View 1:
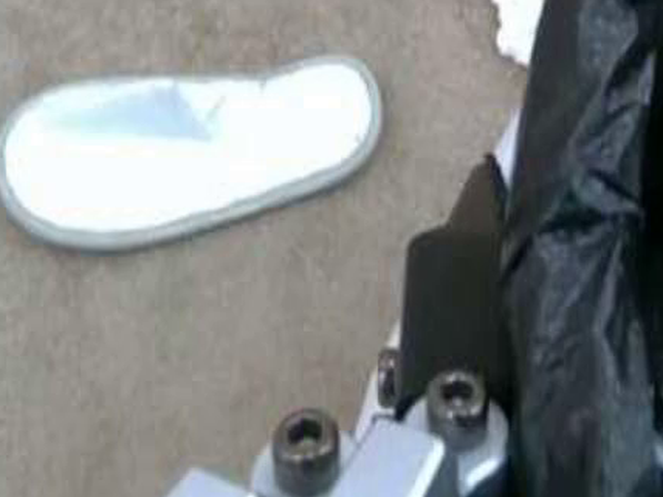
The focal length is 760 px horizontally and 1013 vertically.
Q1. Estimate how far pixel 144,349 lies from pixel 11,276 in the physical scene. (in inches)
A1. 4.1 inches

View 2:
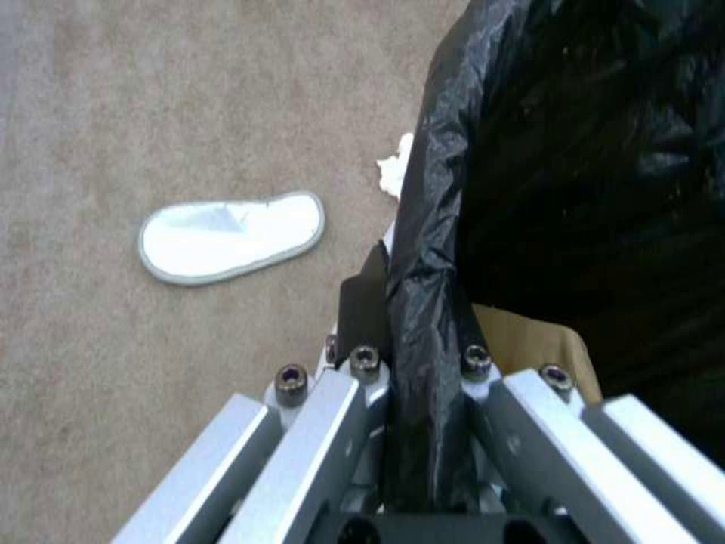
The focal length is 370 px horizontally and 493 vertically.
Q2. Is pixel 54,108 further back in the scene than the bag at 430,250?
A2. yes

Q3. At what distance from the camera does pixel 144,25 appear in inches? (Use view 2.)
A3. 29.8 inches

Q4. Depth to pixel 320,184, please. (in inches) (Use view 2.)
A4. 24.9 inches

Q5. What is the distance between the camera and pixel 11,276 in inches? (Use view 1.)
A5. 21.8 inches

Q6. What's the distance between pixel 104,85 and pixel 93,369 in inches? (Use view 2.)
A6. 16.9 inches

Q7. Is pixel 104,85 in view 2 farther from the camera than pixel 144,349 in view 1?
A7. yes

